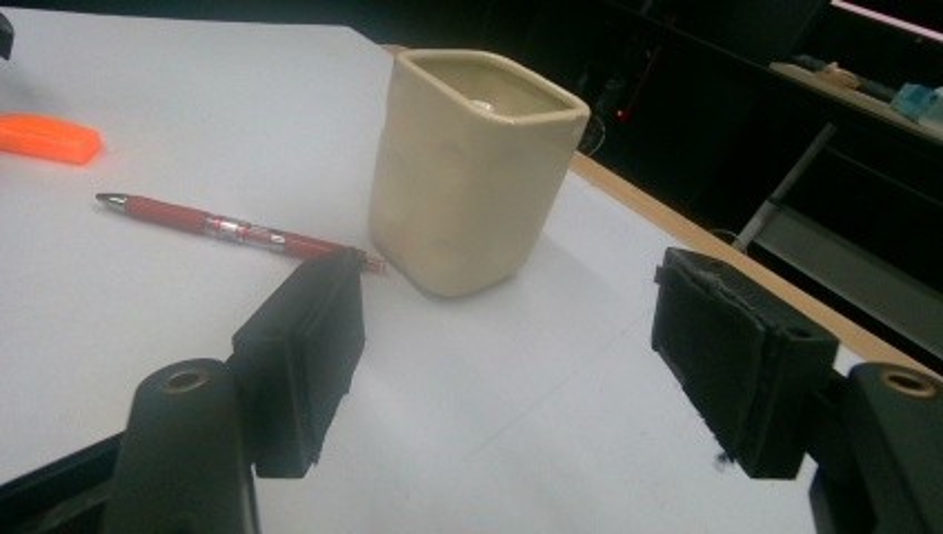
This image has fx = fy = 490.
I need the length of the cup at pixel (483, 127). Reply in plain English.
13.3 cm, roughly.
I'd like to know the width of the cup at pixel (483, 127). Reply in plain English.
Close to 9.3 cm.
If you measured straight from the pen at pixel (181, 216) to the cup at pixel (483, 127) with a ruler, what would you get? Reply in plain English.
Around 16.5 cm.
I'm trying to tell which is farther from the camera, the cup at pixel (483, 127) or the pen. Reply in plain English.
The pen sits farther back.
